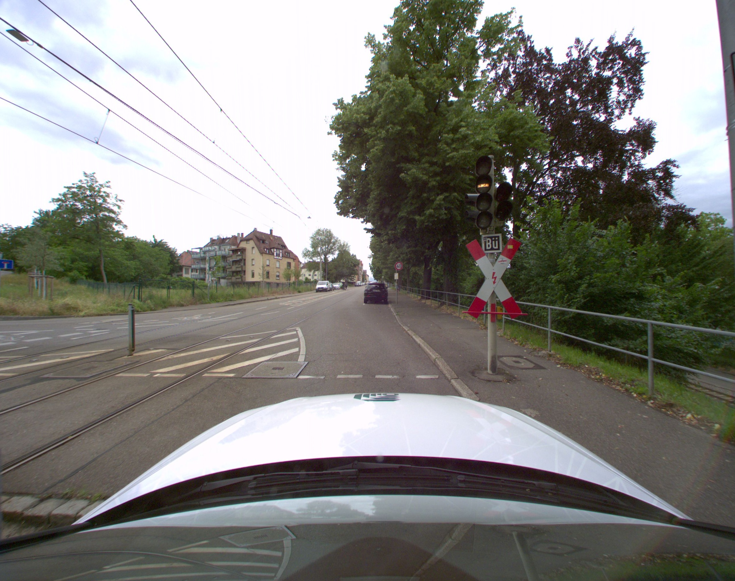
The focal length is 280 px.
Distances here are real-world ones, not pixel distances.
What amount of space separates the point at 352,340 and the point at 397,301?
14.7 m

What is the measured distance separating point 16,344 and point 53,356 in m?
2.26

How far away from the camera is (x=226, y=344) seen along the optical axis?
271 inches

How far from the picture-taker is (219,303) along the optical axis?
19.9 meters

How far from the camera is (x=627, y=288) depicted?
7256mm

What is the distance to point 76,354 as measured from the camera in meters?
6.02

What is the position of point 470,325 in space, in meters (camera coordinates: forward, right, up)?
(8.83, 3.14, -1.16)

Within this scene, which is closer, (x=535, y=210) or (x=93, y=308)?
(x=535, y=210)

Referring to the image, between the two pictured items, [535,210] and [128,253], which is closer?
[535,210]

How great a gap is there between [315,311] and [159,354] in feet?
29.7

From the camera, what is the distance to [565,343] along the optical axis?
6.74 metres

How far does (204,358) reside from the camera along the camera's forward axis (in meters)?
5.63

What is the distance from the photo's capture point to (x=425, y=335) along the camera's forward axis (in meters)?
7.46

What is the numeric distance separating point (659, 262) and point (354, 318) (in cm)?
1825

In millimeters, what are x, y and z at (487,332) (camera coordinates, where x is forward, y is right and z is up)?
(7444, 3100, -1162)

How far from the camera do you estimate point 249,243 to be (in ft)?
235

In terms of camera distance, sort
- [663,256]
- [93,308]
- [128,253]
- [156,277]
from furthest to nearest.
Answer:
1. [128,253]
2. [156,277]
3. [663,256]
4. [93,308]

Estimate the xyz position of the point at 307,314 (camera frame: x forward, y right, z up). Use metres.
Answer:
(13.21, -3.13, -1.23)

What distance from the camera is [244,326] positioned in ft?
32.4

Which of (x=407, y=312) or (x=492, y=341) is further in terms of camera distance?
(x=407, y=312)

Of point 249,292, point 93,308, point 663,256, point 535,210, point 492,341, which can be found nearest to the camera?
point 492,341

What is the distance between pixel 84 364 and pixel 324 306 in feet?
41.4

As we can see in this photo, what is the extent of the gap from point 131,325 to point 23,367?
17.9 feet
